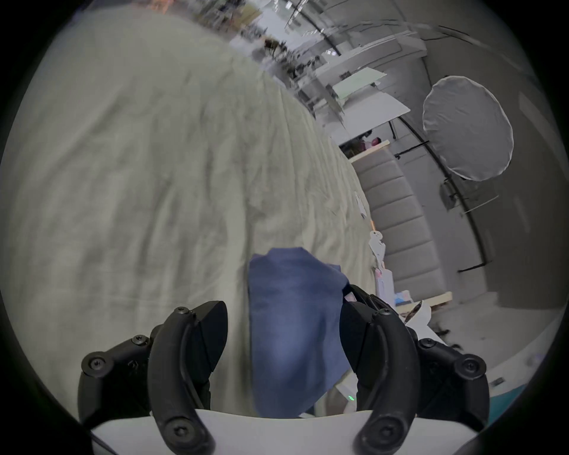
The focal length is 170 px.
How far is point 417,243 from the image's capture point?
30.78 inches

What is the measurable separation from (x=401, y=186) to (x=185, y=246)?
121.0 cm

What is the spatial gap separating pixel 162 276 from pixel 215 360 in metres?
0.067

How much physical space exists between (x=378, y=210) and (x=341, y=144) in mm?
2127

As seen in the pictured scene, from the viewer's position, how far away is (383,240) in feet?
3.053

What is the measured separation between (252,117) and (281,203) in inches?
7.44

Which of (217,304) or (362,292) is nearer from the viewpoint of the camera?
(217,304)

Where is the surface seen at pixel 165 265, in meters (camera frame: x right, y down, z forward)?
(-0.087, 0.027, 0.101)

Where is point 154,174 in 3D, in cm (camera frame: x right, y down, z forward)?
(-11.2, -4.6, 11.3)

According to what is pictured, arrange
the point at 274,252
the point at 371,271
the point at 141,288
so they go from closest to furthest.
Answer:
the point at 141,288 → the point at 274,252 → the point at 371,271

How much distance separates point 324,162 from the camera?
1.855 ft

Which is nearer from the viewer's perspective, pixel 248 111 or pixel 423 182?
pixel 248 111

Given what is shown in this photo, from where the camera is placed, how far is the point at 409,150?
130.1 cm

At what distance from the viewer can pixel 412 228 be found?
82.6 cm

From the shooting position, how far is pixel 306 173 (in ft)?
1.254

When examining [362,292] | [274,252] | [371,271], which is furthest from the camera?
[371,271]

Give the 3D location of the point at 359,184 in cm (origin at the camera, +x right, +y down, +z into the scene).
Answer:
(52.0, -30.5, 108.6)

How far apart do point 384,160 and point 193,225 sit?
1.327 meters

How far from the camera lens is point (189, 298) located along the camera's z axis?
10.6 cm

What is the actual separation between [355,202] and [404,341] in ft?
2.603

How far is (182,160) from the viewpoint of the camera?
14.0 centimetres

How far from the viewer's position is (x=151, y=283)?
88mm

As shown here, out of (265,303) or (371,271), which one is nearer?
(265,303)
